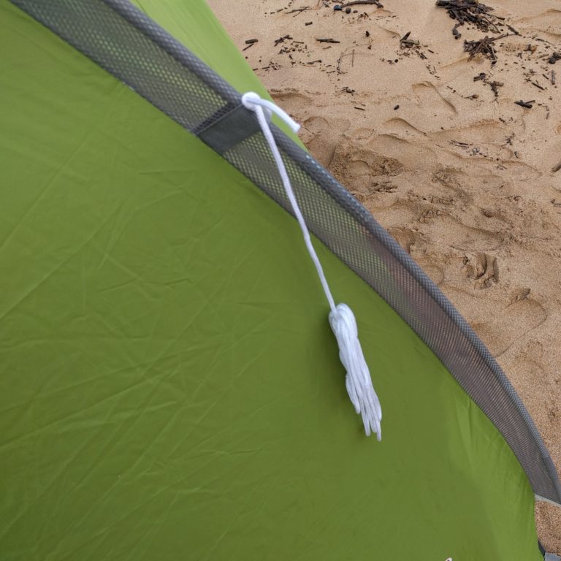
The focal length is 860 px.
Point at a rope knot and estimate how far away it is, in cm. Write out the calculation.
Pixel: (337, 313)
Endpoints: (250, 91), (379, 438)
Apparent size = sqrt((379 - 250)^2 + (438 - 91)^2) = 370 px
Real size: about 29.4 cm
Distance = focal length * real size / apparent size = 860 * 29.4 / 370 = 68.3 cm
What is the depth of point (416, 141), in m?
1.549
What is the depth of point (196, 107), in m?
0.640
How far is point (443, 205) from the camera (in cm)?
140.0
